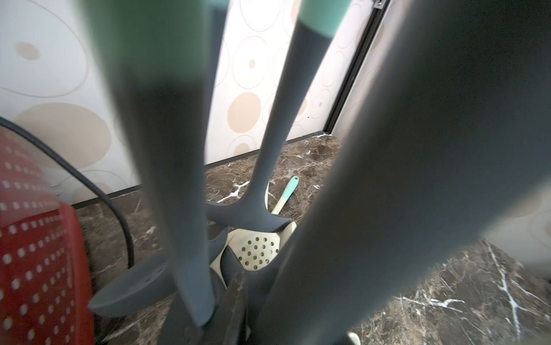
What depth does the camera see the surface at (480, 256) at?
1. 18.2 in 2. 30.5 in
1. 18.2 in

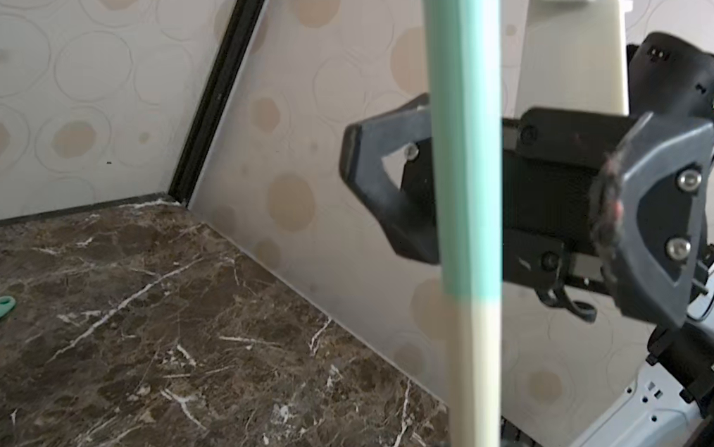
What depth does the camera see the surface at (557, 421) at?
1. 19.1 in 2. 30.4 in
2. 30.4 in

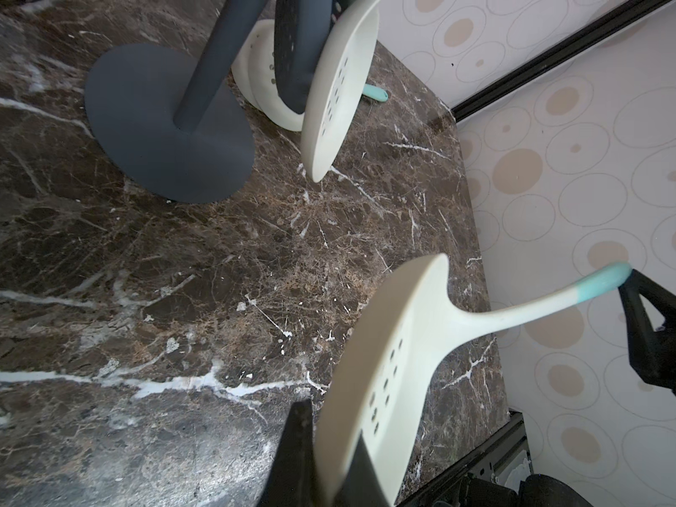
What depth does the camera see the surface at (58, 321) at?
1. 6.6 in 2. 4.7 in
1. 6.6 in

